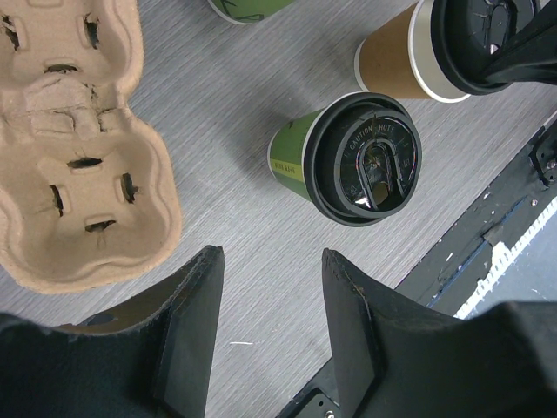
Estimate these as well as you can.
What distance along the pointing axis separates the jaws from the tan moulded-pulp cup carrier at (91, 215)? (in cm)
The tan moulded-pulp cup carrier at (91, 215): 7.2 centimeters.
the round black plastic lid at (471, 30) less than 40 centimeters from the end effector fingertips
yes
How far past the fingertips, in the pointing direction, is the lidless green paper cup at (250, 15)? (in cm)
About 19.3 centimeters.
Should you shift left or right to be lined up with the lidless green paper cup at (250, 15)?
Confirmed: left.
With respect to the gripper, is the tan moulded-pulp cup carrier at (91, 215) located on the left or on the right?
It's left for the tan moulded-pulp cup carrier at (91, 215).
